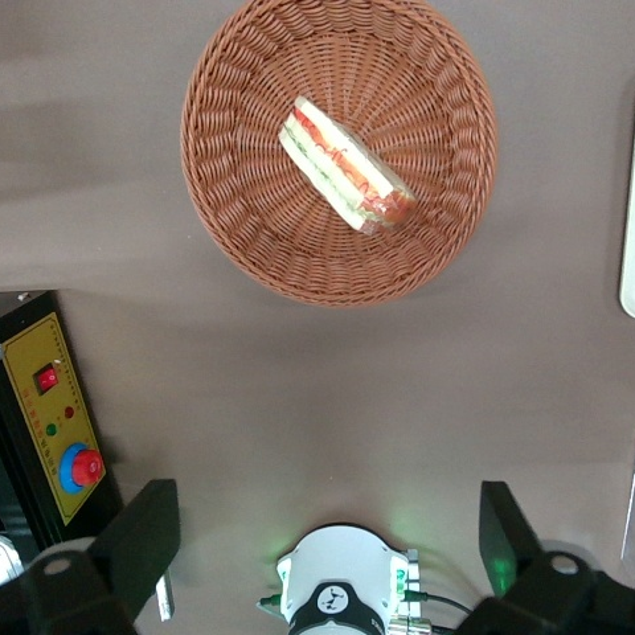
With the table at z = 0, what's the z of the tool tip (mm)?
Approx. 419 millimetres
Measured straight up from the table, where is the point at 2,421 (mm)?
Approx. 131 millimetres
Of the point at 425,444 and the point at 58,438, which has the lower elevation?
The point at 425,444
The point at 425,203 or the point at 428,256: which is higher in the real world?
The point at 428,256
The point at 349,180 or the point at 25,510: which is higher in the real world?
The point at 25,510
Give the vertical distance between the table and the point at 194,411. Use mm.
Approx. 0 millimetres
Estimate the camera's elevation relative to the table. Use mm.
Approx. 548 millimetres
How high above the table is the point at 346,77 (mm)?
Approx. 16 millimetres
